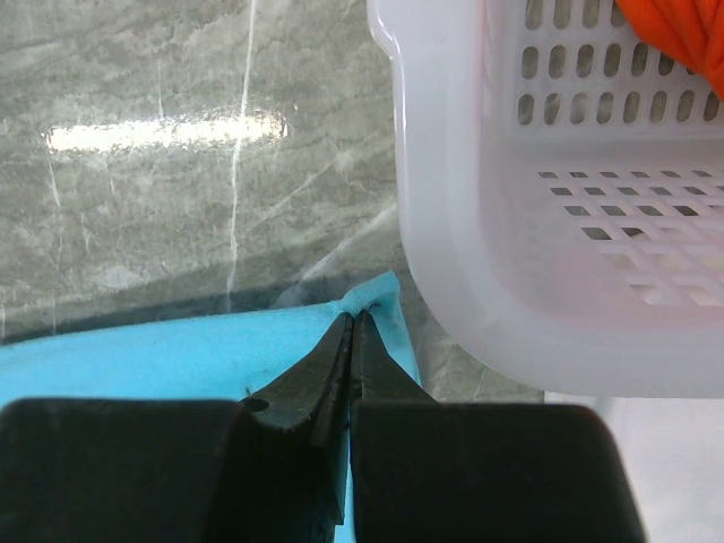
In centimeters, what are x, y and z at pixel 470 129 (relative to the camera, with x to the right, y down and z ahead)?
(1.6, -2.2, 7.1)

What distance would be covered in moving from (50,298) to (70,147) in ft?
0.226

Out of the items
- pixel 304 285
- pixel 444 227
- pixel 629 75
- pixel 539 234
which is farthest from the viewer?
pixel 304 285

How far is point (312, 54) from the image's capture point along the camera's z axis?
0.534 feet

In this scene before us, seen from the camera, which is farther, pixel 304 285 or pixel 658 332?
pixel 304 285

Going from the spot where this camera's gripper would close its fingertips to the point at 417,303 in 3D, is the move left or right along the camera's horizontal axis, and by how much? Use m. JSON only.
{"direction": "right", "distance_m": 0.026}

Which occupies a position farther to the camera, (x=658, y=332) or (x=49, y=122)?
(x=49, y=122)

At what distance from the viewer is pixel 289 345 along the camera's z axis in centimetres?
17.7

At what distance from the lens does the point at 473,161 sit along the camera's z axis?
2.87 inches

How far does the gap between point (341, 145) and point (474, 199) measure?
0.108 metres

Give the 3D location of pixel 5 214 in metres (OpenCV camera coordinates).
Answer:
(-0.154, -0.023, 0.185)

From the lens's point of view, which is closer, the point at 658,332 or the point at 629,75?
the point at 658,332

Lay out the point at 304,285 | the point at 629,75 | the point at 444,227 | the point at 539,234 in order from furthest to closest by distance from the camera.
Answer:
1. the point at 304,285
2. the point at 629,75
3. the point at 539,234
4. the point at 444,227

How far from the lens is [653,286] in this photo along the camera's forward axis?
9.6cm

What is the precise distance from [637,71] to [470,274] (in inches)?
5.19

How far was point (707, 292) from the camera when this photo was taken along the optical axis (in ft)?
0.307

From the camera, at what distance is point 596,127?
0.162 m

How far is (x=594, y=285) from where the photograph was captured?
95 mm

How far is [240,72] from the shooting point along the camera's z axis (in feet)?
0.542

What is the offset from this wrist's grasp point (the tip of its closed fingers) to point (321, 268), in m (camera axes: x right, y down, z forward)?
(-0.016, -0.019, 0.040)

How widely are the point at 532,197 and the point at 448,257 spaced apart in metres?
0.073

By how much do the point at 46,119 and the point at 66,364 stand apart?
0.341 feet

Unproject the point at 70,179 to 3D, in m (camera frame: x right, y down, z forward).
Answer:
(-0.123, -0.037, 0.180)

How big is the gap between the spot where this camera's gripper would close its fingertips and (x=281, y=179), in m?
0.068

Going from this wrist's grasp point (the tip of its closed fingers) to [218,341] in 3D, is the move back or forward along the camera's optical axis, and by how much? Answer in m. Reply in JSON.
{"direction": "forward", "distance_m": 0.035}

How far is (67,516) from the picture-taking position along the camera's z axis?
0.029m

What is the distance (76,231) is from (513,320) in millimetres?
186
